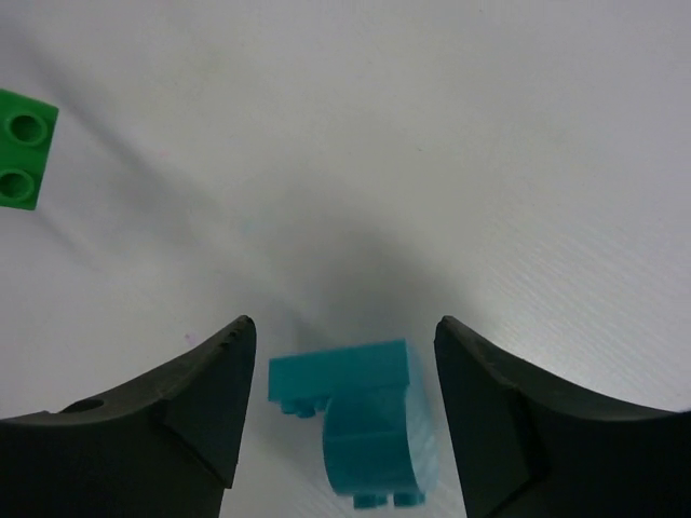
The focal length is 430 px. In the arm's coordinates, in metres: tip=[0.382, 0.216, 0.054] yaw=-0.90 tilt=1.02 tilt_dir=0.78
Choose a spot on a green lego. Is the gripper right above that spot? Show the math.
Green lego: at (27, 119)
Going straight down, the gripper lands at: (369, 330)
Gap right in the picture ≈ -0.078 m
Gap up in the picture ≈ 0.057 m
Picture right, in the arm's axes = (cos(yaw), sin(yaw)) = (cos(-0.90), sin(-0.90)) = (0.622, -0.783)
Picture up, in the arm's axes = (-sin(yaw), cos(yaw)) = (0.783, 0.622)
Move = gap right * picture right + gap up * picture up = -0.078 * (0.622, -0.783) + 0.057 * (0.783, 0.622) = (-0.004, 0.097) m
Goal = tip + move = (0.382, 0.216) + (-0.004, 0.097) = (0.378, 0.313) m
Distance to move = sqrt((-0.004)^2 + 0.097^2) = 0.097 m
Lined up (within 0.02 m)? 0.097 >= 0.02, so no
